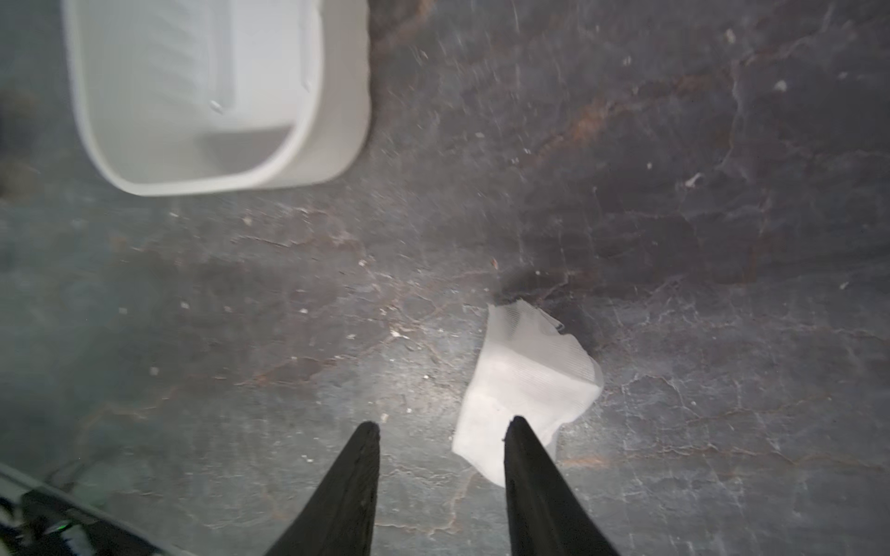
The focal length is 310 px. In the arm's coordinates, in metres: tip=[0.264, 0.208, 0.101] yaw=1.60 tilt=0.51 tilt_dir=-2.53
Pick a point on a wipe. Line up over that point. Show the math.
Wipe: pixel (525, 384)
Where the gripper would land: (474, 377)
Offset right in the image ~ 0.024 m
Offset up in the image ~ 0.000 m
Image right, in the arm's axes = (cos(yaw), sin(yaw)) = (cos(1.60), sin(1.60)) = (-0.029, 1.000)
Image up, in the arm's axes = (-sin(yaw), cos(yaw)) = (-1.000, -0.029)
Move = offset right * image right + offset up * image up = 0.024 * (-0.029, 1.000) + 0.000 * (-1.000, -0.029) = (-0.001, 0.024) m
New position = tip + move = (0.264, 0.208) + (-0.001, 0.024) = (0.263, 0.232) m
Length of the move = sqrt((-0.001)**2 + 0.024**2) = 0.024 m
Lined up to begin with (within 0.02 m)? 0.024 >= 0.02, so no
